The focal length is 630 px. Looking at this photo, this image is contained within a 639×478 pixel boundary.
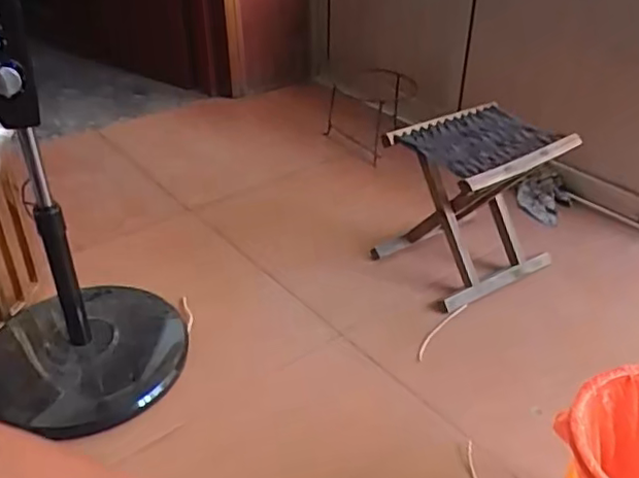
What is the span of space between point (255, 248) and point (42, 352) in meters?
0.528

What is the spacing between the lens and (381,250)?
143.0 centimetres

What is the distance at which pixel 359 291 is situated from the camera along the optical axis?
4.317 ft

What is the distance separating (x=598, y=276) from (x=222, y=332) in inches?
31.72

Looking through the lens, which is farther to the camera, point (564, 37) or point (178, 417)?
point (564, 37)

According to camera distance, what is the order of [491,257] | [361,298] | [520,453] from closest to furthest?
[520,453] < [361,298] < [491,257]

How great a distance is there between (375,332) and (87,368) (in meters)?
0.532

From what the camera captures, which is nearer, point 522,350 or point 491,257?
point 522,350

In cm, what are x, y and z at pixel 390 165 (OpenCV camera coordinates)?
(20.1, -21.0, 178.7)

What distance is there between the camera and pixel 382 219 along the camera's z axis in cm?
152.5

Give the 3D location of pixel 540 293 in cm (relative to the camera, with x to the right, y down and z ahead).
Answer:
(45.4, 11.1, 128.8)

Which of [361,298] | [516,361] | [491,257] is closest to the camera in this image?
[516,361]

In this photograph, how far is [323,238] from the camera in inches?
58.84

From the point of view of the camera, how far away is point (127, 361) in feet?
3.678

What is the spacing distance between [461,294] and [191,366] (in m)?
0.555

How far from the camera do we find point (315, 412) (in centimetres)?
107.9

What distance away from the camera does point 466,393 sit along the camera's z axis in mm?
1078

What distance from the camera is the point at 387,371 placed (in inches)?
44.66

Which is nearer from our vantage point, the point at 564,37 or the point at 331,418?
the point at 331,418

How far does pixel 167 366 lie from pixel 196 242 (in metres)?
0.399

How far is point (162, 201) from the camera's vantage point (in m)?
1.531

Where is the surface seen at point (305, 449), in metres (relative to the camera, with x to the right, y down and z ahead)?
(-0.023, 0.347, 1.032)

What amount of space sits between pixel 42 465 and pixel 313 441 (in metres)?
0.761
